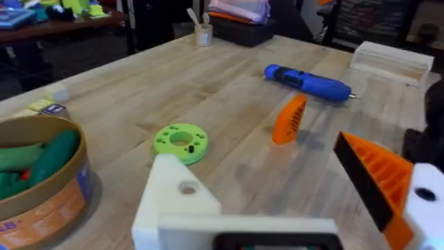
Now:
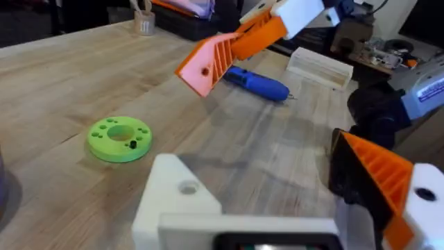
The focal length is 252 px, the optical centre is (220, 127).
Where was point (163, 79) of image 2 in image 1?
[220, 87]
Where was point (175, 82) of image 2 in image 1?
[230, 89]
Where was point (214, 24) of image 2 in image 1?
[269, 28]
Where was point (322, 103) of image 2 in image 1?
[392, 101]
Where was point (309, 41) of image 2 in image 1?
[380, 32]
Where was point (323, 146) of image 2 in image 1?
[392, 148]
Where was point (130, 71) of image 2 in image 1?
[189, 82]
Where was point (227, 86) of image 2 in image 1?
[283, 89]
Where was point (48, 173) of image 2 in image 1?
[123, 173]
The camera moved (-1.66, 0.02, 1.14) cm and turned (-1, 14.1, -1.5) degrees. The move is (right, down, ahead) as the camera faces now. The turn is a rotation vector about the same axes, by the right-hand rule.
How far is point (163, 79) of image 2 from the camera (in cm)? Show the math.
Match in image 1: (220, 87)
Lens distortion: small
With the camera's turn undone = (220, 87) rotated by (1, -14.1, 1.5) degrees = (158, 80)
Shift in x = 158 - 163 = -5 px, too small to triangulate
Estimated depth ≈ 57.8 cm
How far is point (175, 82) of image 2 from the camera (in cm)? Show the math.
Match in image 1: (230, 89)
Lens distortion: small
With the camera's turn undone = (230, 89) rotated by (1, -14.1, 1.5) degrees = (168, 83)
Shift in x = 168 - 175 = -7 px, too small to triangulate
Estimated depth ≈ 57.5 cm
